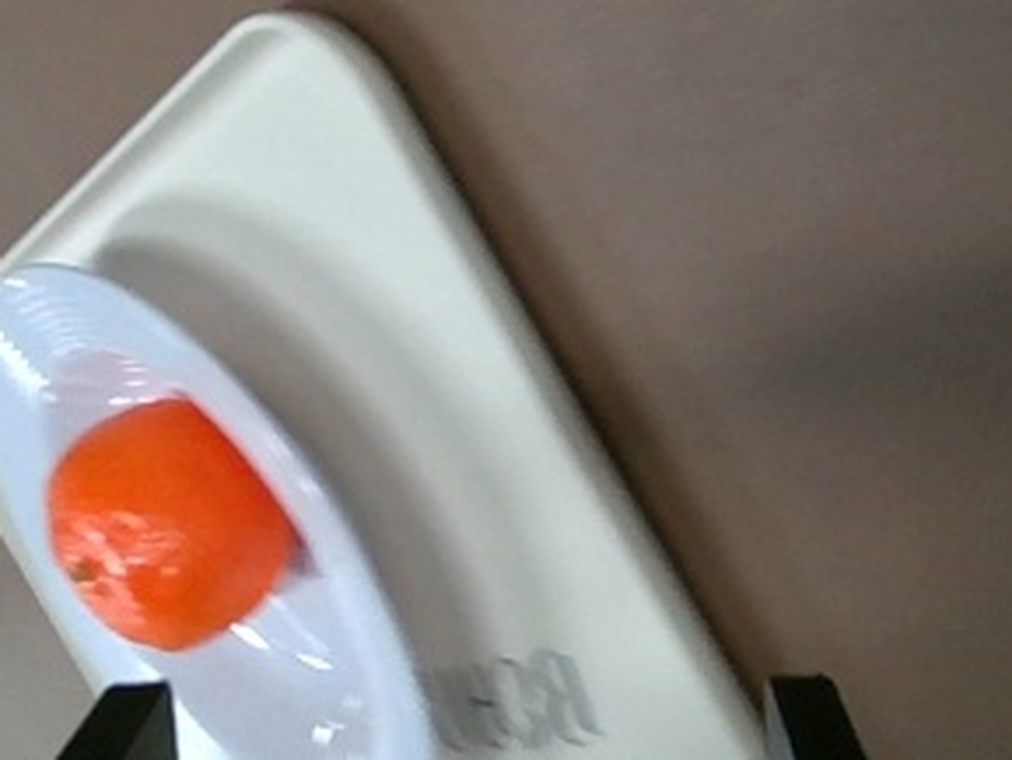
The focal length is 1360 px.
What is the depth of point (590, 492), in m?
0.322
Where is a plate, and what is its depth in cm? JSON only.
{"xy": [309, 747], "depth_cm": 49.1}
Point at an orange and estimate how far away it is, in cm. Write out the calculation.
Location: (169, 530)
Opposite edges: (94, 427), (231, 622)
Span in pixels = sqrt((231 - 94)^2 + (622 - 427)^2) = 238 px
Real span ≈ 7.1 cm
Distance = focal length * real span / span in pixels = 1360 * 7.1 / 238 = 40.6 cm
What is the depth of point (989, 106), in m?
0.223
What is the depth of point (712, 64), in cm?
25.7
